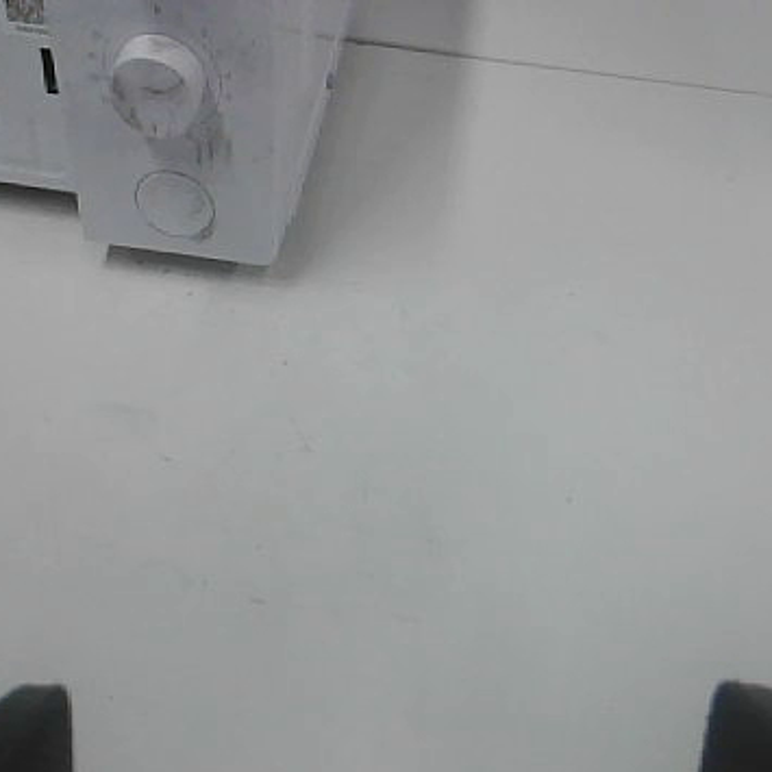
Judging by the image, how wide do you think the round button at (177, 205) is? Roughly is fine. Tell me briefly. Roughly 4 centimeters.
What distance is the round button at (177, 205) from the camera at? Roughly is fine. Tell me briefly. Roughly 50 centimeters from the viewpoint.
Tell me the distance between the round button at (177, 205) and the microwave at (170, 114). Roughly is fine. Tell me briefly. 6 centimeters
